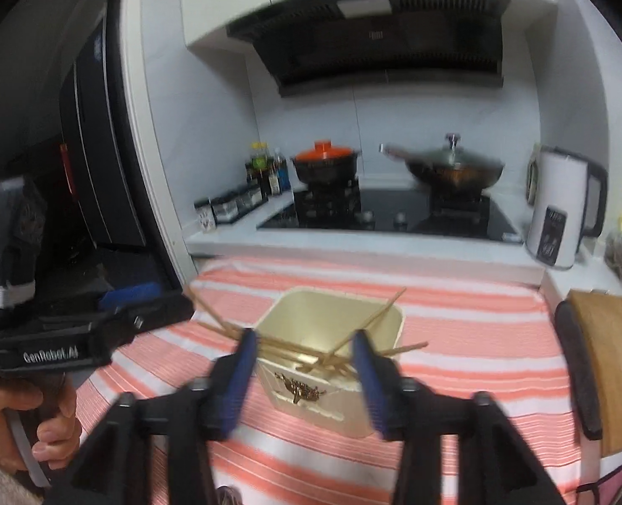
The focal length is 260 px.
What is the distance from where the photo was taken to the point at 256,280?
610 millimetres

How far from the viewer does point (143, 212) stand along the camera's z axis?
72.1 cm

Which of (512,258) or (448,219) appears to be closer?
(512,258)

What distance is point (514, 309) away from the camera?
375 mm

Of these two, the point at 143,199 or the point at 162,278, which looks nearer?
the point at 143,199

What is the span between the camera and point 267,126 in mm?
1115

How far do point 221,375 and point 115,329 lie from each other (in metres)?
0.07

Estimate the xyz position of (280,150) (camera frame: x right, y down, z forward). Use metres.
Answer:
(-0.143, -0.484, 1.151)

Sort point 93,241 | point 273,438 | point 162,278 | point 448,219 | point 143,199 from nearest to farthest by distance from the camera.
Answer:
point 273,438 → point 448,219 → point 143,199 → point 162,278 → point 93,241

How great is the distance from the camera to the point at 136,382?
353 mm

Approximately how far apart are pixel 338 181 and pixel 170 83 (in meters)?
0.69

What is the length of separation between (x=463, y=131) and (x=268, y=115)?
853 millimetres

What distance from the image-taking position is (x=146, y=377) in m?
0.36

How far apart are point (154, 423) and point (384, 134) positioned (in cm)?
109.0

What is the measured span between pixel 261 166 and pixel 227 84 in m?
0.42

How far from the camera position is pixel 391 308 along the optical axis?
0.950 ft

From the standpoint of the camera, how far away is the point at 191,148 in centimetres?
79.3

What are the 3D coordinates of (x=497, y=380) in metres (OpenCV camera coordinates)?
(0.274, 0.180, 0.267)

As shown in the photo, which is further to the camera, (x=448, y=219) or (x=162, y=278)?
(x=162, y=278)

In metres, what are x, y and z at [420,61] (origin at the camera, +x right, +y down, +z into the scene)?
(0.383, -0.667, 0.652)

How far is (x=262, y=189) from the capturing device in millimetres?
1057

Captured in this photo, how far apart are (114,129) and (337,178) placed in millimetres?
780

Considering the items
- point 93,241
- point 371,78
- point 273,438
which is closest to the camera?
point 273,438
